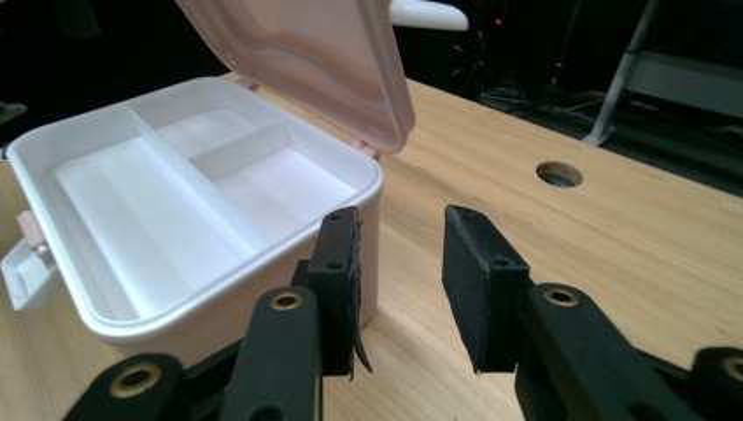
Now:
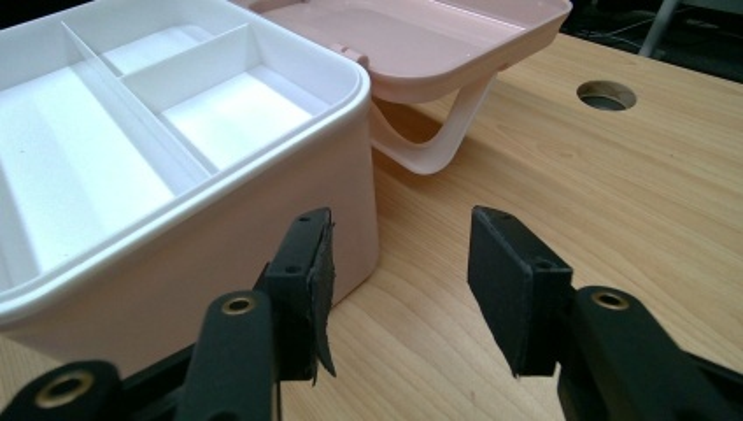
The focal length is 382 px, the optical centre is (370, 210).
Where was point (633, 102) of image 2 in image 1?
[580, 181]
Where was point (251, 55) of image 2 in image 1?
[282, 141]
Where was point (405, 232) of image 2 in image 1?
[398, 284]
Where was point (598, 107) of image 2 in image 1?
[553, 183]
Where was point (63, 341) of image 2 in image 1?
hidden
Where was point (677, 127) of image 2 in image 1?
[613, 202]
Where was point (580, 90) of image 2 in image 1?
[538, 168]
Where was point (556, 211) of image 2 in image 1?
hidden
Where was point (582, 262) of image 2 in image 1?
hidden
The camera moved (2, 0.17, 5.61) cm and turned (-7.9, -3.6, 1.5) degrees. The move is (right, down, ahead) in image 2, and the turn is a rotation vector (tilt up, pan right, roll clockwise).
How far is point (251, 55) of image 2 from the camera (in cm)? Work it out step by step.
Same point in image 1: (282, 141)
Lens distortion: small
Without the rotation = (282, 141) rotated by (7.9, 3.6, -1.5) degrees = (302, 88)
Parallax in x = 302 - 251 = 51 px
Pixels from centre = 302 - 370 = -68 px
Depth = (focal length * move right - pixels from centre * move ahead) / parallax = (382 * 2 - (-68) * 5.61) / 51 = (764 - (-381.48)) / 51 = 1145.48 / 51 = 22.5 cm
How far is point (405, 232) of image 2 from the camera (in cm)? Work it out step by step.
Same point in image 1: (398, 284)
Lens distortion: small
Without the rotation = (398, 284) rotated by (7.9, 3.6, -1.5) degrees = (423, 230)
Parallax in x = 423 - 405 = 18 px
Pixels from centre = 423 - 370 = 53 px
Depth = (focal length * move right - pixels from centre * move ahead) / parallax = (382 * 2 - 53 * 5.61) / 18 = (764 - 297.33) / 18 = 466.67 / 18 = 25.9 cm
